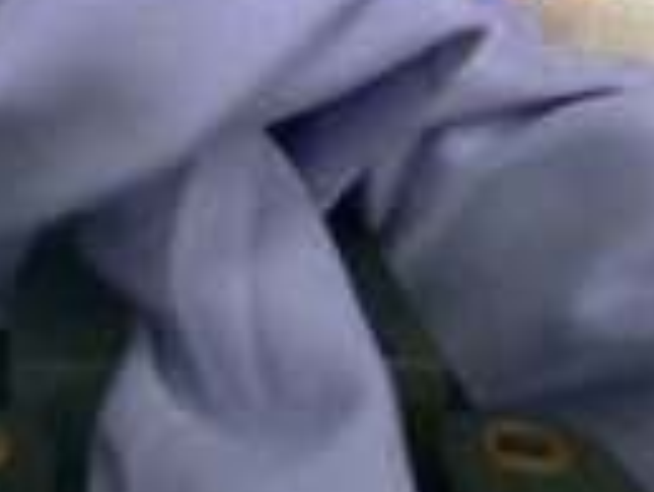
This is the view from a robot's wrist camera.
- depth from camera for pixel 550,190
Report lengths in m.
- 0.101 m.
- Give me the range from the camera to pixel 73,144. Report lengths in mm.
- 80 mm.
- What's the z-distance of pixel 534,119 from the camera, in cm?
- 10.3 cm.
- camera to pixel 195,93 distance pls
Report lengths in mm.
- 81 mm.
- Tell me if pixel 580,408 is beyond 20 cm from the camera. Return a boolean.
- False
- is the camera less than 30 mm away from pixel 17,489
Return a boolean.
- False
